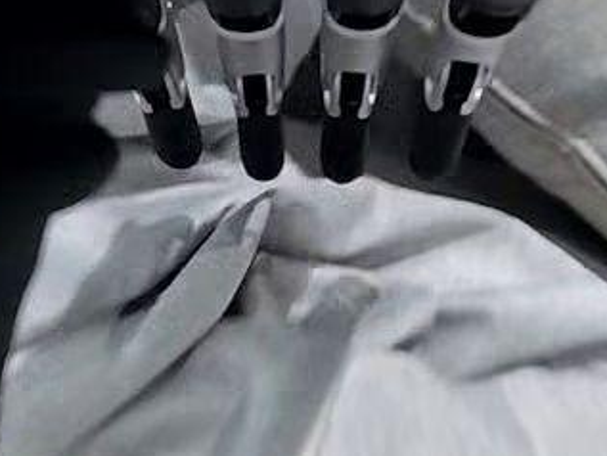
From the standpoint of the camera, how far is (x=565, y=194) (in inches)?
10.67

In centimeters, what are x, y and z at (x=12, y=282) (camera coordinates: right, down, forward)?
(-3.1, 0.6, 6.3)

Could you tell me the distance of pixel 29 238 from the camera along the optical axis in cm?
6.1

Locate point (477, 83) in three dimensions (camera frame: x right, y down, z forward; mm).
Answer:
(40, -33, 144)

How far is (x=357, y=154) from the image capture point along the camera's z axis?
0.564 ft

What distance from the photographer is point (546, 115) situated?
0.833 feet

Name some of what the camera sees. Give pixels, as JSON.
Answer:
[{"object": "clothes", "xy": [462, 449]}]

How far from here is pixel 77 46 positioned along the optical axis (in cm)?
5.5

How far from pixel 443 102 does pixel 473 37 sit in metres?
0.028

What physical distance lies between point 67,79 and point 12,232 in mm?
16

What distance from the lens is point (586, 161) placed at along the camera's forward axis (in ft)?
0.815

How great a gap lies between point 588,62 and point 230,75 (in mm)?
153

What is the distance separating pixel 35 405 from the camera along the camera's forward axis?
0.512 feet

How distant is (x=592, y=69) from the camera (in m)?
0.238
